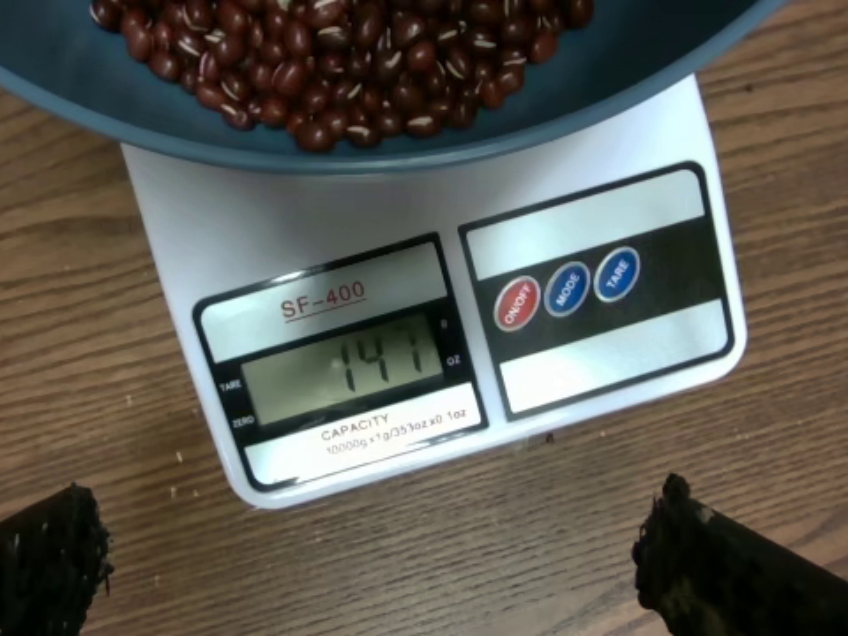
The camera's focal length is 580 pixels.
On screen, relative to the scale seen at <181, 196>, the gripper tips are lower.
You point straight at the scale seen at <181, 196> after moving 0.053 m left and 0.035 m up.
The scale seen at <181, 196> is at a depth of 0.149 m.
